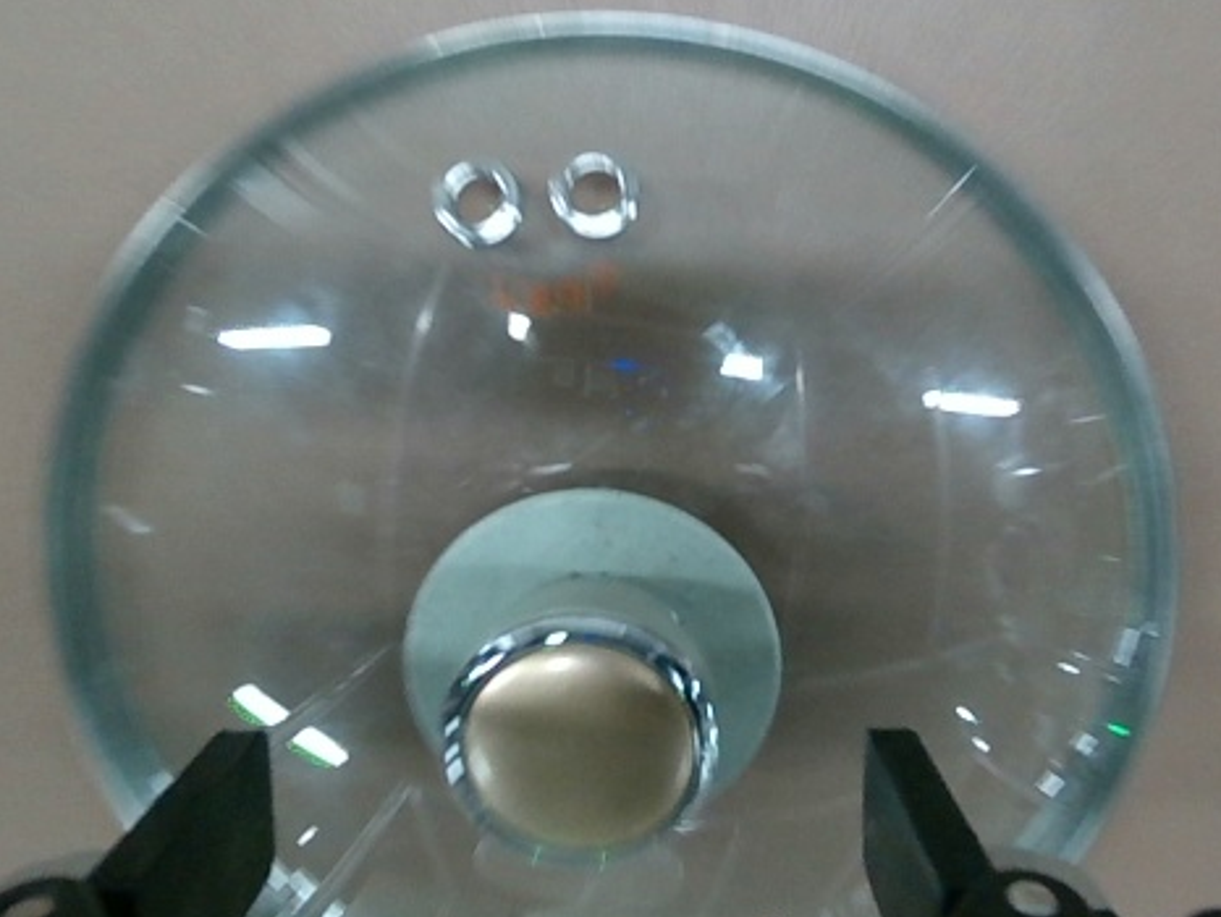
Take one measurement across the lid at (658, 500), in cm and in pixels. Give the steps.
True span ≈ 23.1 cm
Opposite edges: (51, 500), (1169, 500)
Span in pixels = 1169 − 51 = 1118 px
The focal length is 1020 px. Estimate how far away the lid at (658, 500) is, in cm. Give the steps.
Depth = focal length × true span ÷ span in pixels = 1020 × 23.1 ÷ 1118 = 21.1 cm
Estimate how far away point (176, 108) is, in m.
0.195
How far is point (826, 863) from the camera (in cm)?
22.4
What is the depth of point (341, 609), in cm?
21.4
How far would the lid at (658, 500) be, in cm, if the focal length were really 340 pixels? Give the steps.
Depth = focal length × true span ÷ span in pixels = 340 × 23.1 ÷ 1118 = 7.0 cm
